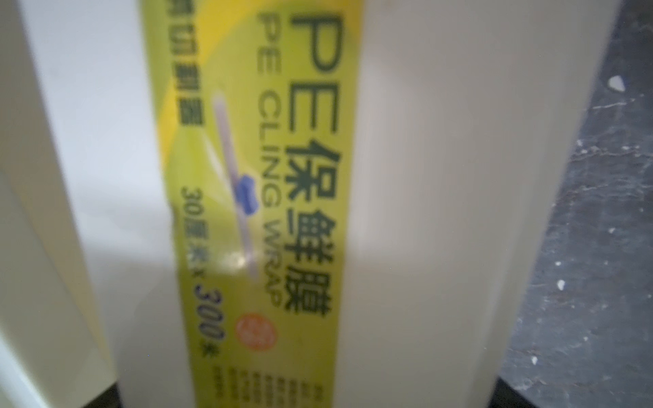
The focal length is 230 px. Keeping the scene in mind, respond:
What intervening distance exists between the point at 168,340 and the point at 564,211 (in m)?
0.191

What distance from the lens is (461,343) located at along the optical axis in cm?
4.7

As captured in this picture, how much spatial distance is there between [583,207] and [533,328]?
0.079 metres

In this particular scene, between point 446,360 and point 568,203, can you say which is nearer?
point 446,360

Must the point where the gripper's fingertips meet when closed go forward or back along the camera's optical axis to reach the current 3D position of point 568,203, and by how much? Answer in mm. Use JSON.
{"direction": "forward", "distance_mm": 33}

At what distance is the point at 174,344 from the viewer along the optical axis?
5.2 cm

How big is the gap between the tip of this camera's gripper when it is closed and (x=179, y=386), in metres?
0.053

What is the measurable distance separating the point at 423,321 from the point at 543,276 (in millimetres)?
155

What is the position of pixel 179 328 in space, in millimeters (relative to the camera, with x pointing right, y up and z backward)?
(-31, -26, -51)

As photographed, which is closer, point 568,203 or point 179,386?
point 179,386

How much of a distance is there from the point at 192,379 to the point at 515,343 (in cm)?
19.9

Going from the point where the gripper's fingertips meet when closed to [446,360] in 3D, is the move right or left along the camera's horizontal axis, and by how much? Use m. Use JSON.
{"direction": "right", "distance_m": 0.026}

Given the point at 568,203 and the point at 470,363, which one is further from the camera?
the point at 568,203

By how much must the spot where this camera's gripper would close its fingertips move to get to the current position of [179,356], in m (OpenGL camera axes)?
(-0.033, 0.018, 0.042)

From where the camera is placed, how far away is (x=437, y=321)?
1.73 inches

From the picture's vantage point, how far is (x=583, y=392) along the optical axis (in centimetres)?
16.6

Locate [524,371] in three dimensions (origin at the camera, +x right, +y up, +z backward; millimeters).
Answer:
(147, -111, -162)

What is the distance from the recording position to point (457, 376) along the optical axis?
50mm

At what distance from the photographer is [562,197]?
0.127m

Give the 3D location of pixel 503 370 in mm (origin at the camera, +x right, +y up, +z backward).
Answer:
(132, -110, -162)

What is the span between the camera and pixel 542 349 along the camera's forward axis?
0.156 m

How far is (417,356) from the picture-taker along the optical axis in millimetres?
46

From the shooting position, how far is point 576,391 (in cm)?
16.6
